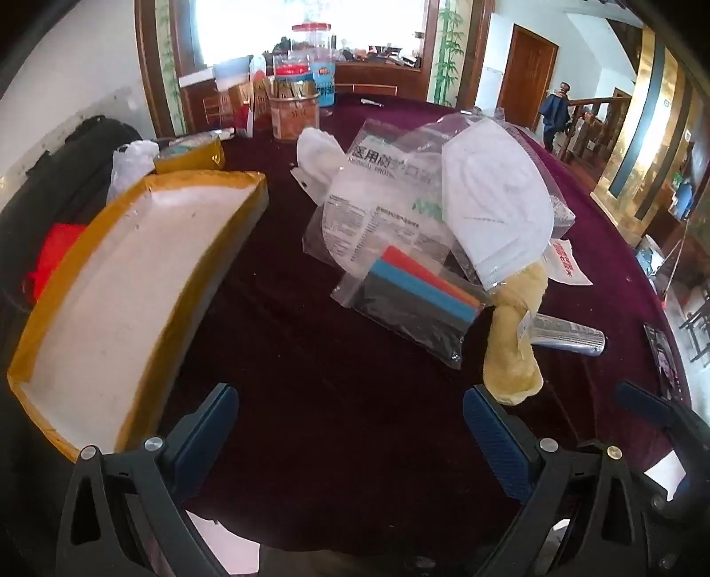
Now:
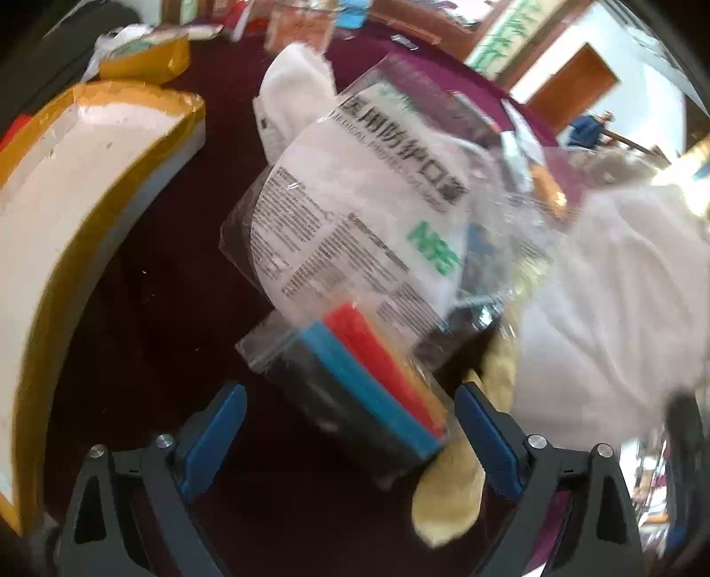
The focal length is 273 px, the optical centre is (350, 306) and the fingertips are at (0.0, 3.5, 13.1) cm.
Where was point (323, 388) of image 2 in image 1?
[391, 298]
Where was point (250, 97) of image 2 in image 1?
[286, 171]
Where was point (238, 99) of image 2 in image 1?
[277, 175]
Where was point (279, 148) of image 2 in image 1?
[322, 193]
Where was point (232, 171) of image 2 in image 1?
[295, 213]
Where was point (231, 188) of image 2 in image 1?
[297, 223]
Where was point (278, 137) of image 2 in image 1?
[319, 187]
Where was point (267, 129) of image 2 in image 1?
[307, 186]
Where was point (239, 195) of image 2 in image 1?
[305, 224]
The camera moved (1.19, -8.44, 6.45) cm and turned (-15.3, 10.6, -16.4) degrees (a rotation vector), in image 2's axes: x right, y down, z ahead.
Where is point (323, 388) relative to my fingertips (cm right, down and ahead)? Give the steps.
Same point in image 1: (391, 298)
Lens distortion: small
Without the rotation = (391, 298) rotated by (15.3, -10.6, 16.4) degrees = (352, 229)
Disparity in y = 229 - 388 = -159 px
Pixels from centre = 229 - 306 = -77 px
Depth = (focal length × move down - pixels from centre × move ahead) / disparity = (273 × (-8.44) - (-77) × 6.45) / (-159) = (-2304.12 - (-496.65)) / (-159) = -1807.47 / (-159) = 11.4 cm
Right of the camera = (x - centre x) × depth / focal length = (323 - 350) × 11.4 / 273 = -1.1 cm
Down from the camera = (y - centre y) × depth / focal length = (388 - 306) × 11.4 / 273 = 3.4 cm
From the fingertips = (right, down, depth) - fingertips = (-1.1, 3.4, 11.4) - (0.0, 3.5, 13.1) = (-1.1, -0.1, -1.7) cm
Would closing now pinch that exact spot? yes
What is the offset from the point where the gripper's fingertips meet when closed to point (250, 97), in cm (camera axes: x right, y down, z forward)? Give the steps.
Same point in image 1: (286, 171)
Lens distortion: too large to triangulate
Depth ≈ 16.7 cm
Right of the camera ≈ -8.4 cm
Down from the camera ≈ -17.4 cm
From the fingertips = (right, down, depth) - fingertips = (-8.4, -17.4, 16.7) - (0.0, 3.5, 13.1) = (-8.4, -20.9, 3.6) cm
Would closing now pinch that exact spot? no
